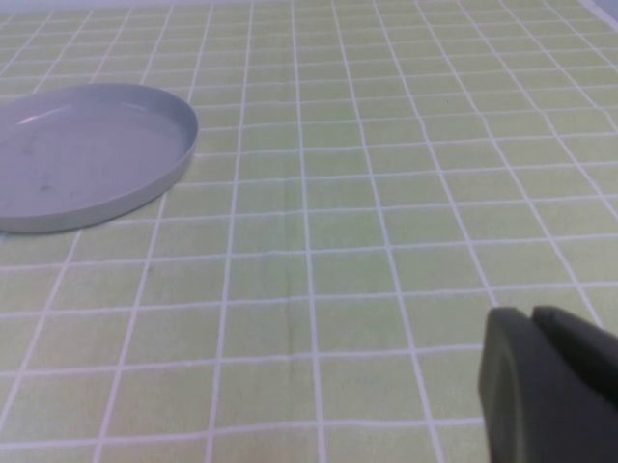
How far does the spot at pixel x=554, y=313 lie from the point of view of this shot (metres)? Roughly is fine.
From the viewpoint of this photo, the spot at pixel x=554, y=313 is 0.11 m away.
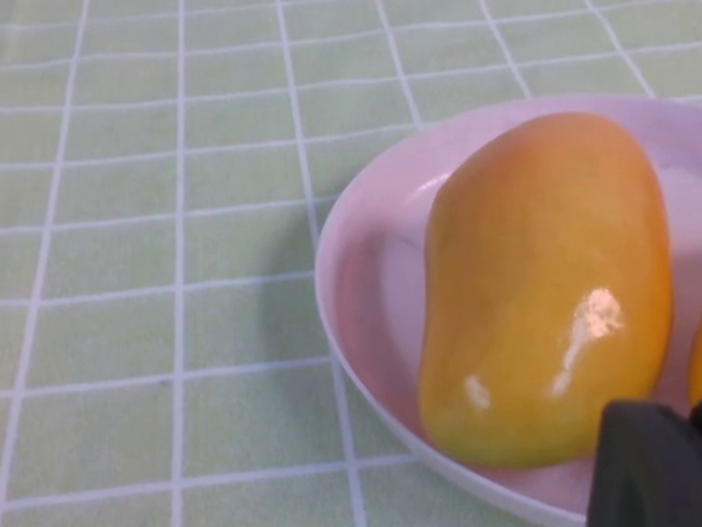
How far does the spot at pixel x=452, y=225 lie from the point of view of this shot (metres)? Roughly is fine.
From the viewpoint of this photo, the spot at pixel x=452, y=225 is 0.26 m away.
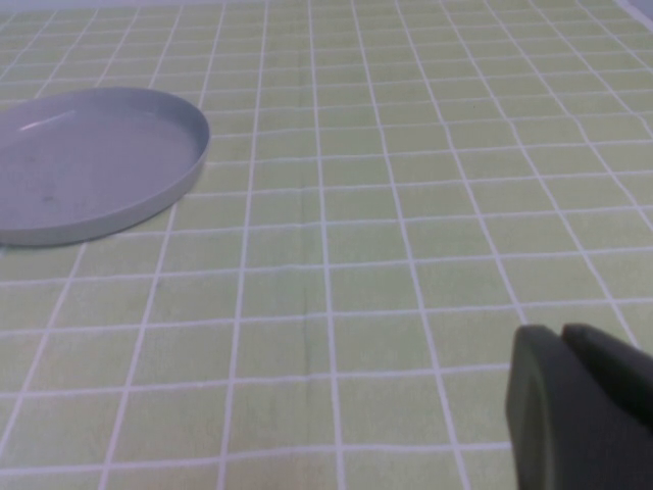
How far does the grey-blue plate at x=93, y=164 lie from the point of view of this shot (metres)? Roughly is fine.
From the viewpoint of this photo, the grey-blue plate at x=93, y=164 is 0.41 m away.
